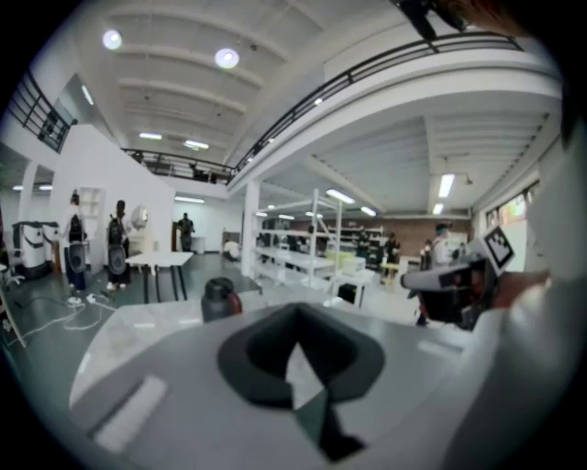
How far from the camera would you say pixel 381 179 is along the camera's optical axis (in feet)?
9.528

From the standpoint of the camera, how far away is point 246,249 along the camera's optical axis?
315.7cm

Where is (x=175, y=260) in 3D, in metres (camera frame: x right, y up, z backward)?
(-1.355, -0.286, -1.275)

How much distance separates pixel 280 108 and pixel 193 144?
5.276 metres

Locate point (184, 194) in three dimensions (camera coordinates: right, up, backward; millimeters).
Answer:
(-4193, 1569, -4347)

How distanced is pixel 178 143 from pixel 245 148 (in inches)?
151.23

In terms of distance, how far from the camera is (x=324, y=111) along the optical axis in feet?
4.306

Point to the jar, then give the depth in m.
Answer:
(219, 297), 0.379 m

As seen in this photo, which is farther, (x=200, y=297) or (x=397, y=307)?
(x=397, y=307)

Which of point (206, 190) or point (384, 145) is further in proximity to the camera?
point (206, 190)

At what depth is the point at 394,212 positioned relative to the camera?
17.641 feet

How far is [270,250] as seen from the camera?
294.6 centimetres

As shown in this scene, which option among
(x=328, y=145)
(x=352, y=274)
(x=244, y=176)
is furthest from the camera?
(x=244, y=176)

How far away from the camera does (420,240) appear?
4.632 m

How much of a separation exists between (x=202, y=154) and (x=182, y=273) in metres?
7.105

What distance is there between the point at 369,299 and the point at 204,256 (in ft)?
18.383

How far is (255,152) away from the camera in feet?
12.464

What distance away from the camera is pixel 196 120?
441.6 centimetres
